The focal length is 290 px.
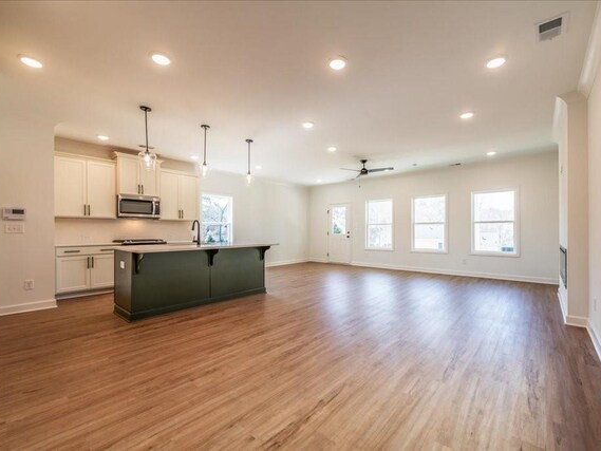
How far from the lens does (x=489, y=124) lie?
4320 mm

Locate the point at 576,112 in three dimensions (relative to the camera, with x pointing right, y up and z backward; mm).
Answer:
(3199, 1310, -3301)

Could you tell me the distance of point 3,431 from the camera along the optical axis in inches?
68.0

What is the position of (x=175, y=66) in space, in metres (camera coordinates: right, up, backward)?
(-1.21, 1.55, -2.84)

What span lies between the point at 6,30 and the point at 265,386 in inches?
138

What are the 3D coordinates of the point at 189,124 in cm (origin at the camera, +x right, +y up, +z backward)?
(-167, 153, -438)

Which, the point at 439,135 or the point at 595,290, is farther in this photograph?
the point at 439,135

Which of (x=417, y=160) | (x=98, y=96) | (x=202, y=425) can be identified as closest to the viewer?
(x=202, y=425)

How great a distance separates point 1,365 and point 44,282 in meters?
2.15

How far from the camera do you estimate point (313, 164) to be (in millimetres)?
6949

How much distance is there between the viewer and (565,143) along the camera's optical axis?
11.7 feet

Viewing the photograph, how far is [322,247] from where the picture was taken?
33.0 feet

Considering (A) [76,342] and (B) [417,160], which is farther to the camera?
(B) [417,160]

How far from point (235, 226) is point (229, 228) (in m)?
0.16

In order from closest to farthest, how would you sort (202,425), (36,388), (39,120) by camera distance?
(202,425) < (36,388) < (39,120)

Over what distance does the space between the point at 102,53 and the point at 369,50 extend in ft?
7.89

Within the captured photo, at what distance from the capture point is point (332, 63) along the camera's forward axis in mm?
2761

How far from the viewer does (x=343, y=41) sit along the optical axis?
2434 millimetres

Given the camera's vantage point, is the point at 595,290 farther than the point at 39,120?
No

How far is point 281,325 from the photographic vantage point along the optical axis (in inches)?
138

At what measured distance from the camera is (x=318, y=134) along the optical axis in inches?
189

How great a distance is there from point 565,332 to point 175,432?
3991 mm

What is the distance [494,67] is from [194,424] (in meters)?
3.89
